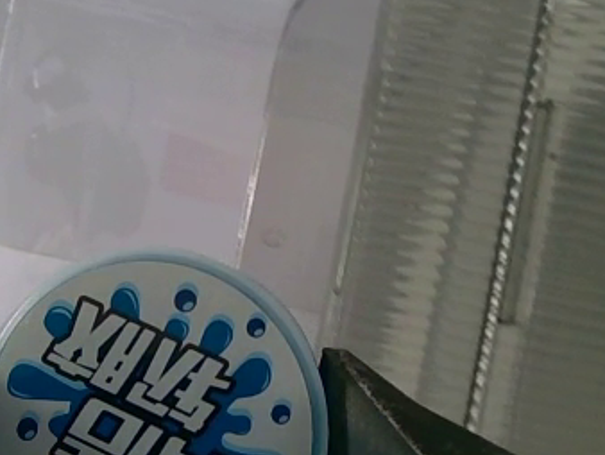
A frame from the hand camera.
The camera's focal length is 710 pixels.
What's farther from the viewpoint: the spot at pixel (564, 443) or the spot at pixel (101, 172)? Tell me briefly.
That's the spot at pixel (101, 172).
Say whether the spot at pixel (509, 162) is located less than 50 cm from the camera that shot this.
Yes
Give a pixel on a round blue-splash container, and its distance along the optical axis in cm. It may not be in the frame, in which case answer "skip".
(147, 448), 11.7 cm
